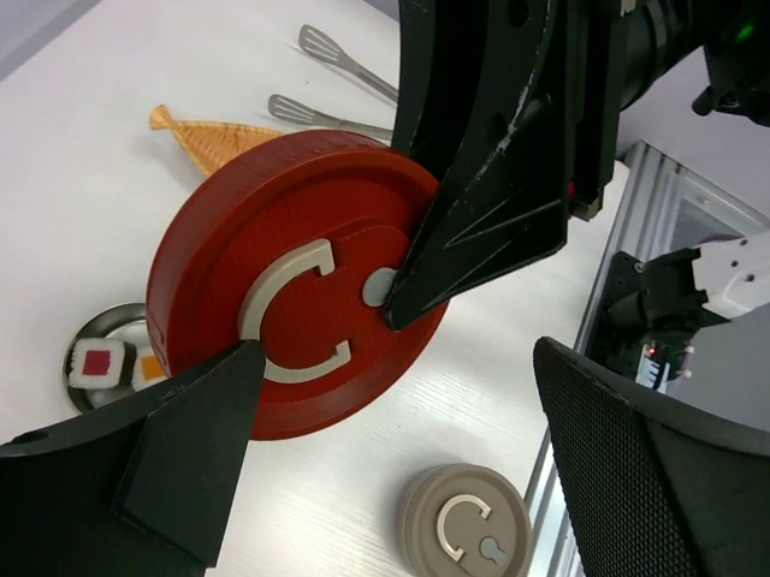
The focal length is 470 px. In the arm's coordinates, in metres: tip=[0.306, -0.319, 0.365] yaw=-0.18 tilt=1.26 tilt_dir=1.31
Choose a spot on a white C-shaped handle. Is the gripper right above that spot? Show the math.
White C-shaped handle: at (317, 255)
Going straight down, the gripper lands at: (367, 377)
Gap right in the picture ≈ -0.027 m
Gap up in the picture ≈ 0.027 m
Picture right, in the arm's axes = (cos(yaw), sin(yaw)) = (cos(-0.18), sin(-0.18)) = (0.984, -0.179)
Picture up, in the arm's axes = (-sin(yaw), cos(yaw)) = (0.179, 0.984)
Move = gap right * picture right + gap up * picture up = -0.027 * (0.984, -0.179) + 0.027 * (0.179, 0.984) = (-0.022, 0.031) m
New position = tip + move = (0.306, -0.319) + (-0.022, 0.031) = (0.284, -0.288) m
Length of the move = sqrt((-0.022)^2 + 0.031^2) = 0.038 m
Lined up (within 0.02 m)? 0.038 >= 0.02, so no
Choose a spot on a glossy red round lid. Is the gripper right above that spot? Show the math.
Glossy red round lid: at (282, 253)
Going straight down, the gripper lands at: (367, 377)
Gap right in the picture ≈ -0.038 m
Gap up in the picture ≈ 0.025 m
Picture right, in the arm's axes = (cos(yaw), sin(yaw)) = (cos(-0.18), sin(-0.18)) = (0.984, -0.179)
Picture up, in the arm's axes = (-sin(yaw), cos(yaw)) = (0.179, 0.984)
Move = gap right * picture right + gap up * picture up = -0.038 * (0.984, -0.179) + 0.025 * (0.179, 0.984) = (-0.033, 0.031) m
New position = tip + move = (0.306, -0.319) + (-0.033, 0.031) = (0.273, -0.288) m
Length of the move = sqrt((-0.033)^2 + 0.031^2) = 0.045 m
Lined up (within 0.02 m)? 0.045 >= 0.02, so no
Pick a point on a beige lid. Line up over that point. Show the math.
Beige lid: at (463, 519)
Going straight down, the gripper lands at: (367, 377)
Gap right in the picture ≈ 0.134 m
Gap up in the picture ≈ -0.073 m
Picture right, in the arm's axes = (cos(yaw), sin(yaw)) = (cos(-0.18), sin(-0.18)) = (0.984, -0.179)
Picture up, in the arm's axes = (-sin(yaw), cos(yaw)) = (0.179, 0.984)
Move = gap right * picture right + gap up * picture up = 0.134 * (0.984, -0.179) + (-0.073) * (0.179, 0.984) = (0.119, -0.096) m
New position = tip + move = (0.306, -0.319) + (0.119, -0.096) = (0.425, -0.415) m
Length of the move = sqrt(0.119^2 + (-0.096)^2) = 0.153 m
Lined up to begin with (within 0.02 m)? 0.153 >= 0.02, so no
